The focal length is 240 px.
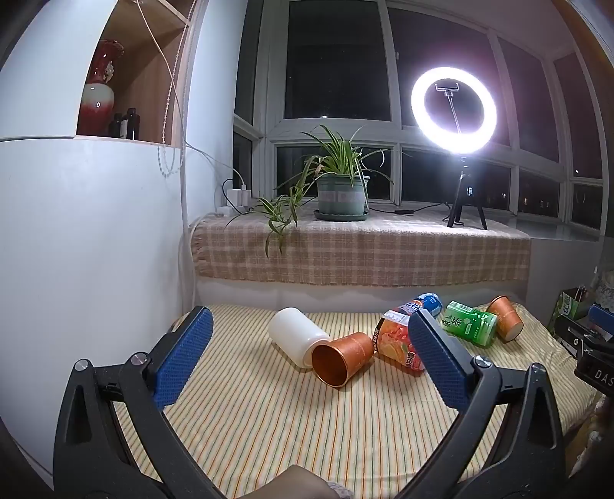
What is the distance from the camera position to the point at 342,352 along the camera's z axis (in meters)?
0.29

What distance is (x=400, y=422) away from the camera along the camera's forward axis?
0.22 m

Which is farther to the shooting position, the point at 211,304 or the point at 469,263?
the point at 211,304

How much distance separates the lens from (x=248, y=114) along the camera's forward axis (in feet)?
3.45

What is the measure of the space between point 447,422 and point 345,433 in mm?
138

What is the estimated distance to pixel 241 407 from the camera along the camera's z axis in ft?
0.83

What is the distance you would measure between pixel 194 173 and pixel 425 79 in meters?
0.69

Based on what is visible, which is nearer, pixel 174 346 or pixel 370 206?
pixel 174 346

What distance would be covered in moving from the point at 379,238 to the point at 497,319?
0.31 meters

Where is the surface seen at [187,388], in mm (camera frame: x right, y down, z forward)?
(-180, 216, 270)

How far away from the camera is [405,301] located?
0.52m

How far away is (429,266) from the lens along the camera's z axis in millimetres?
489

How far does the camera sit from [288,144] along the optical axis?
1.17 m

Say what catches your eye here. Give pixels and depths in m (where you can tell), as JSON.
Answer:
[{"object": "striped tablecloth", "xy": [269, 422], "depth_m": 0.233}, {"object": "lit ring light", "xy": [455, 108]}, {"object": "white cup", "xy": [297, 338], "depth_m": 0.337}, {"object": "potted plant", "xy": [342, 192], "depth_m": 0.569}, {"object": "cloth-covered windowsill", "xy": [361, 250], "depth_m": 0.500}, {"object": "white cabinet", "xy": [96, 230]}]

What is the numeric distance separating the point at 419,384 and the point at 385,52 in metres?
1.49

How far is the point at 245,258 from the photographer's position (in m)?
0.53

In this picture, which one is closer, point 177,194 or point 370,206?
point 177,194

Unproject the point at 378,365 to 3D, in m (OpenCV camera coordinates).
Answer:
(0.116, 0.200, 0.342)
